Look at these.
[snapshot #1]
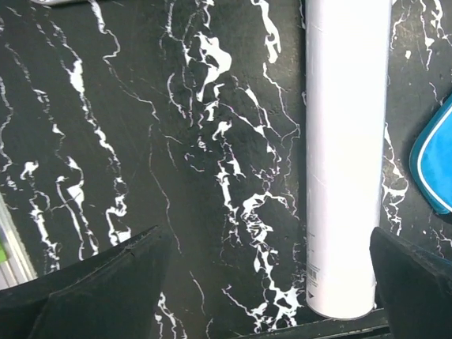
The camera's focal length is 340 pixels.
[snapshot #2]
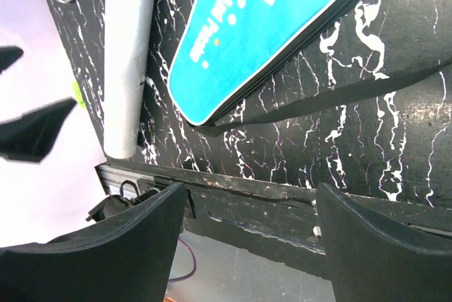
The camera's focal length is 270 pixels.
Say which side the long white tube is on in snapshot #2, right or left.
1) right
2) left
2) left
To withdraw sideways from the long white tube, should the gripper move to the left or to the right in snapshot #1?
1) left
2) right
1) left
